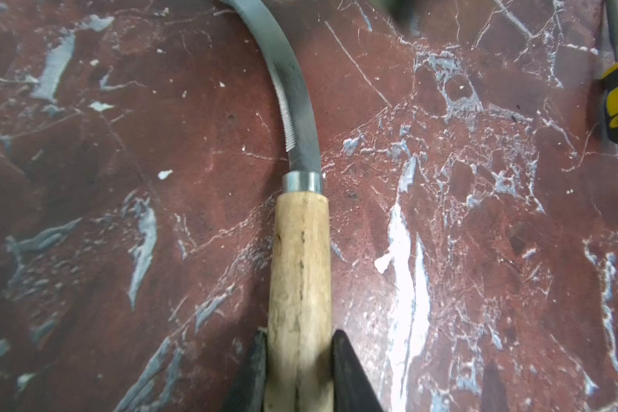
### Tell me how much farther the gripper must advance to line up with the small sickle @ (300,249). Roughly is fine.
About 0.01 m

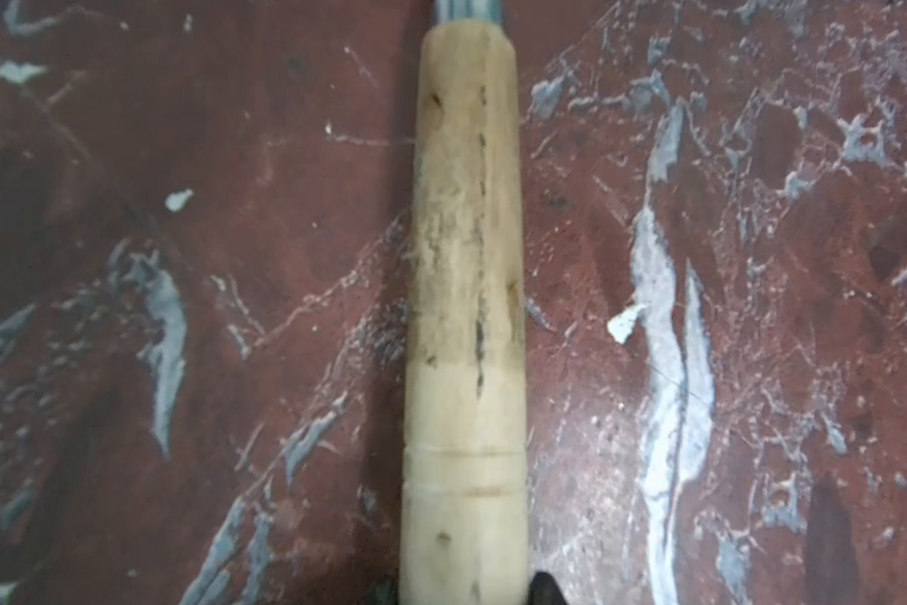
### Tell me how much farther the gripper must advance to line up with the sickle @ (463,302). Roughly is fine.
About 0.02 m

